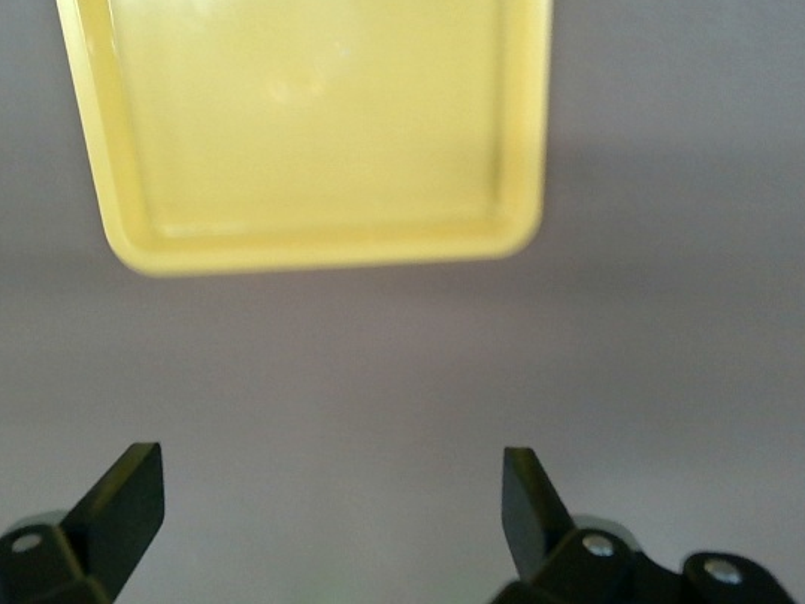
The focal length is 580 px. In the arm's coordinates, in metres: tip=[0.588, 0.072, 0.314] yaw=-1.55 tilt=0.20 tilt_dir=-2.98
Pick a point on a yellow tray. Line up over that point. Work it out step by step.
Yellow tray: at (308, 65)
Where the gripper would land: (348, 201)
Gap right in the image ≈ -0.028 m
Gap up in the image ≈ 0.105 m
Image right, in the arm's axes = (cos(yaw), sin(yaw)) = (cos(-1.55), sin(-1.55)) = (0.021, -1.000)
Image up, in the arm's axes = (-sin(yaw), cos(yaw)) = (1.000, 0.021)
Move = gap right × image right + gap up × image up = -0.028 × (0.021, -1.000) + 0.105 × (1.000, 0.021) = (0.104, 0.030) m
Target = tip + move = (0.588, 0.072) + (0.104, 0.030) = (0.692, 0.102) m
Length of the move = √(0.104² + 0.030²) = 0.108 m
Already lined up (within 0.02 m)? 0.108 ≥ 0.02, so no
